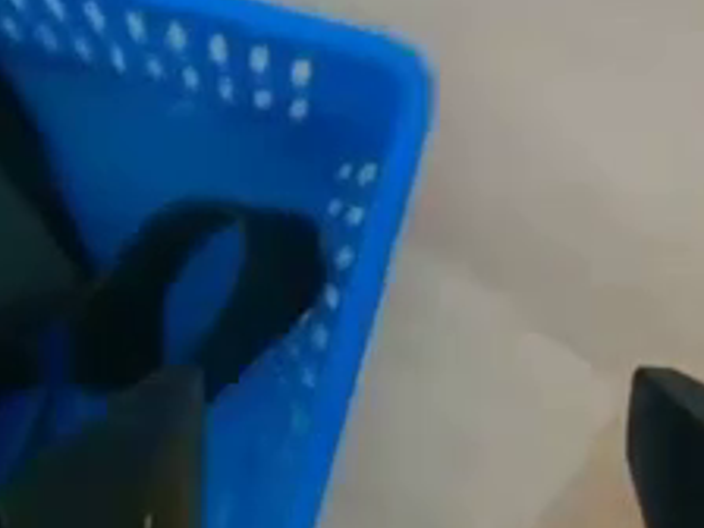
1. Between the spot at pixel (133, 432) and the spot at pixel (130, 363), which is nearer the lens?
Of the two, the spot at pixel (130, 363) and the spot at pixel (133, 432), the one nearest the camera is the spot at pixel (133, 432).
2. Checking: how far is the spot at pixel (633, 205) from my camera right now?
The spot at pixel (633, 205) appears at a camera distance of 21.3 centimeters.
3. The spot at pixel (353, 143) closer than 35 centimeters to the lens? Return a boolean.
true
